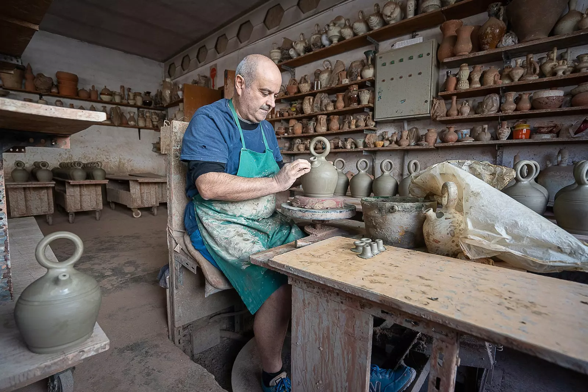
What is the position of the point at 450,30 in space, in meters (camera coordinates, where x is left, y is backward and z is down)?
(-1.80, -3.27, -1.91)

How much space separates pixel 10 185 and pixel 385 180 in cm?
592

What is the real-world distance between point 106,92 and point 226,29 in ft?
11.9

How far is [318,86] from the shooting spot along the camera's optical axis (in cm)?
453

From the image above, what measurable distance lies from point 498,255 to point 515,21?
2952mm

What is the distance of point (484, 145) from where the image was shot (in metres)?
3.27

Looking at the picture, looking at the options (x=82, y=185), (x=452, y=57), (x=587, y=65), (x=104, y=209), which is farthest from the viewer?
(x=104, y=209)

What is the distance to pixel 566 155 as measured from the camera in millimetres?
2572

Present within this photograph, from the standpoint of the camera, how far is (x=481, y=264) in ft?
3.70

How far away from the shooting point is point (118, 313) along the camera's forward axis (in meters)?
2.26

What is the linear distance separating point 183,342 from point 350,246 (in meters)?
1.46

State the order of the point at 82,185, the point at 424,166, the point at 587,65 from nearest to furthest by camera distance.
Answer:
the point at 587,65 < the point at 424,166 < the point at 82,185

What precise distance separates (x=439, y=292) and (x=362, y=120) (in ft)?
11.6

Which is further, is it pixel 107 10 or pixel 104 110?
pixel 104 110

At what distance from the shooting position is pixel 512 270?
3.51ft

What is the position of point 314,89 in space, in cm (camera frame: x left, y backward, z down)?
(-32, -459, -172)

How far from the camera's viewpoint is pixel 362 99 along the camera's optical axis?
4.00 meters

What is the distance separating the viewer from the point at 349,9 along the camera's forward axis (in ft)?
14.4

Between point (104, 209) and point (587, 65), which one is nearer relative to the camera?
point (587, 65)

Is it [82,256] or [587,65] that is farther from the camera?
[82,256]

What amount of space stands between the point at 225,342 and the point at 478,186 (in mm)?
2005

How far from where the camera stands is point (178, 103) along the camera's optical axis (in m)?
7.71

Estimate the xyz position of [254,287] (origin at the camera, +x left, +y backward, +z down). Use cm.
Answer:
(19, -141, 45)
